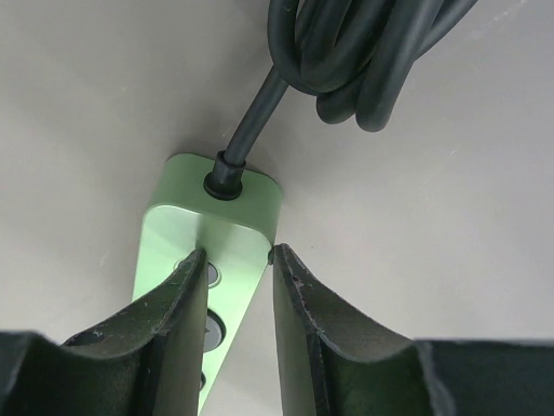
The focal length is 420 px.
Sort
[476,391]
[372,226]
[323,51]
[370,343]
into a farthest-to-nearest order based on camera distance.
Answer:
[372,226]
[323,51]
[370,343]
[476,391]

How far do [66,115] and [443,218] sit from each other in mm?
142

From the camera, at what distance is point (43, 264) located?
0.198m

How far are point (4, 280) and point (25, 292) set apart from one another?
0.012 m

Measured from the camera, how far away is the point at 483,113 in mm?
133

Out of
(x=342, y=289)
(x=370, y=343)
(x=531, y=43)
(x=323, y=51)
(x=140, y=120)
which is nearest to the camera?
(x=370, y=343)

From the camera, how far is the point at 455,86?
12.8 centimetres

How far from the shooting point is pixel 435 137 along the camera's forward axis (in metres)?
0.140

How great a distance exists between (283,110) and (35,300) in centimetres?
17.5

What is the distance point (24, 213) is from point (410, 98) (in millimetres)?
161

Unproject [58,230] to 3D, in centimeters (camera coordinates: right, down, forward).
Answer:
(-9.7, 1.0, 18.2)

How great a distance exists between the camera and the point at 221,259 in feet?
0.472

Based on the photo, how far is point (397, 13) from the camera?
7.6 centimetres

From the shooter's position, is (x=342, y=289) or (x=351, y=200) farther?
(x=342, y=289)

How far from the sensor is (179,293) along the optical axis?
97 mm

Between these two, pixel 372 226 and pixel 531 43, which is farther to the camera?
pixel 372 226

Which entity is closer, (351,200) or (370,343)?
(370,343)

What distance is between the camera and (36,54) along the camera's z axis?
12.8cm

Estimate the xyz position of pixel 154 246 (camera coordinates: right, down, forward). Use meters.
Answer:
(-0.042, 0.013, 0.144)

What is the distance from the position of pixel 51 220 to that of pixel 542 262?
20.4cm

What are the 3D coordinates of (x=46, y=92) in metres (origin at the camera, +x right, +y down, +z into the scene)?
(-0.078, -0.039, 0.137)

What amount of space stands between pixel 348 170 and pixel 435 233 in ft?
0.152

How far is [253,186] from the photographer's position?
14.7 cm
